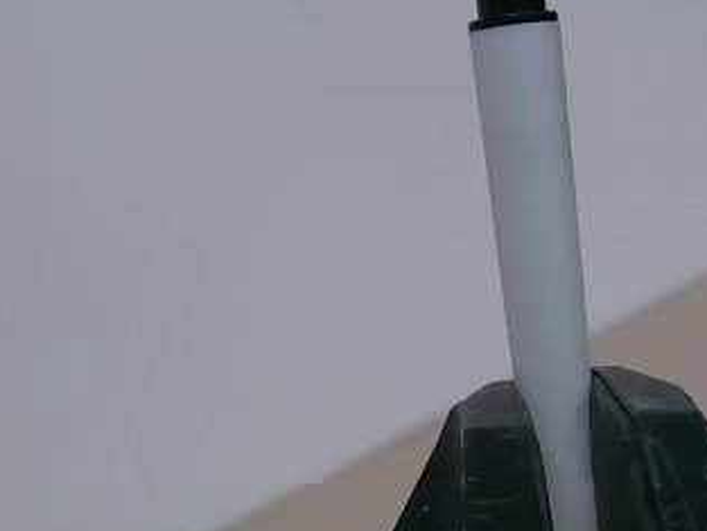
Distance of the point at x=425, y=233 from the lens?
Somewhere near 23.2 inches.

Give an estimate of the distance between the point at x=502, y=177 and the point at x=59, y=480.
About 19.9 inches.

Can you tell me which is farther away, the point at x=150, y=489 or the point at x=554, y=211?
That would be the point at x=150, y=489.

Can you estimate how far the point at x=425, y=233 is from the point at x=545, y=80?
That's roughly 19.7 inches.

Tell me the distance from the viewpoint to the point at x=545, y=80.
It's 3.5 inches away.

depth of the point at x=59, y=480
The depth is 21.3 inches.

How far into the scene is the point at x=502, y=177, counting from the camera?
Maybe 3.6 inches.

